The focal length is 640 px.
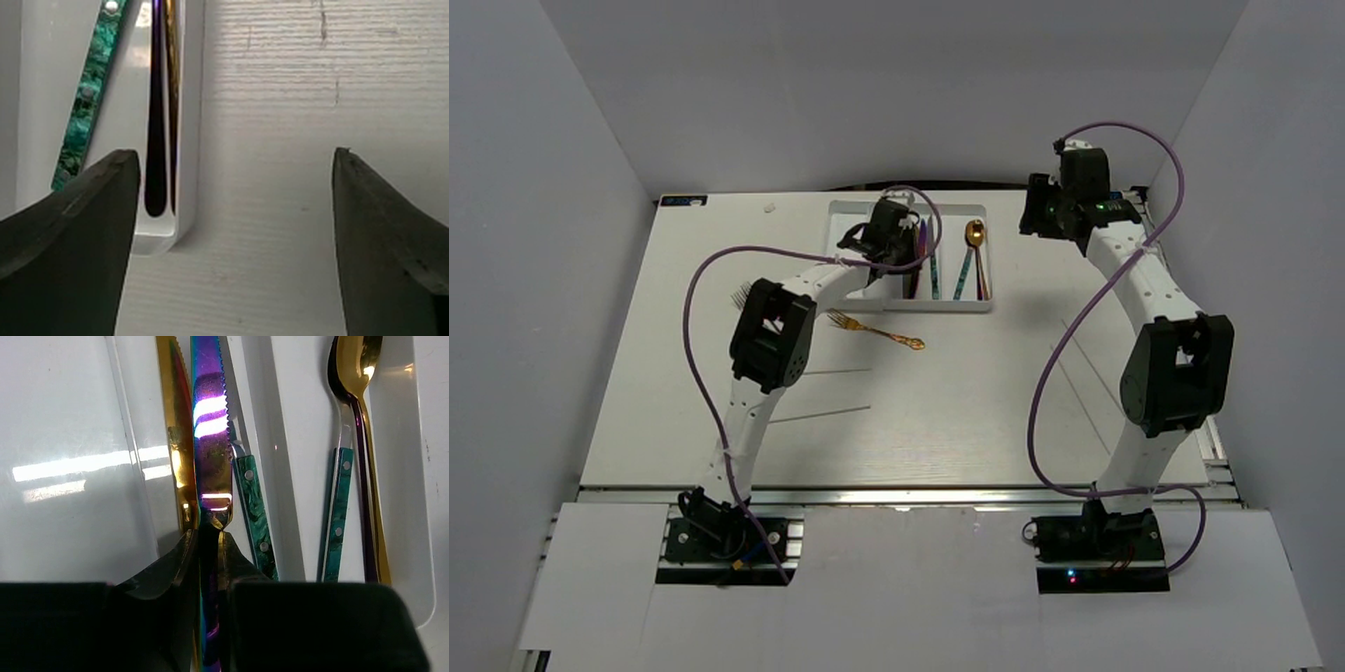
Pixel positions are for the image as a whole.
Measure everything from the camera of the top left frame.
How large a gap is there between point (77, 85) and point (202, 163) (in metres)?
0.076

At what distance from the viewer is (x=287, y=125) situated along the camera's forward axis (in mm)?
327

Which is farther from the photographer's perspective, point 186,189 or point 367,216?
point 186,189

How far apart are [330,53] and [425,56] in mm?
47

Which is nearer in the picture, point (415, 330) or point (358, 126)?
point (415, 330)

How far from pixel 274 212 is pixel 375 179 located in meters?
0.210

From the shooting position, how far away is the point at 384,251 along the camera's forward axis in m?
0.092

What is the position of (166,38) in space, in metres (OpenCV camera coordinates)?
(-0.030, -0.067, 0.326)

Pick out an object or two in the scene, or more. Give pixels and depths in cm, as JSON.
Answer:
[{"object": "teal-handled spoon", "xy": [97, 79], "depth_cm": 33.2}]

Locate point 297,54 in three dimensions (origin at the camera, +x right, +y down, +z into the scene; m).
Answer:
(0.037, -0.058, 0.322)

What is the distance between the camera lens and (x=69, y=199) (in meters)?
0.114

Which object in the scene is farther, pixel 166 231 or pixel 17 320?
pixel 166 231

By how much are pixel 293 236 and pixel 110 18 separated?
0.478 feet

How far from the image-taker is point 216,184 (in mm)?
338

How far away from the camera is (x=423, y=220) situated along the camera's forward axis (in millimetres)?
102

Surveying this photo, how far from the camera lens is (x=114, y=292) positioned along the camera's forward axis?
13.5 centimetres

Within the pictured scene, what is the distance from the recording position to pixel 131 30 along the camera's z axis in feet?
1.097

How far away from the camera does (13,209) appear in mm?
358
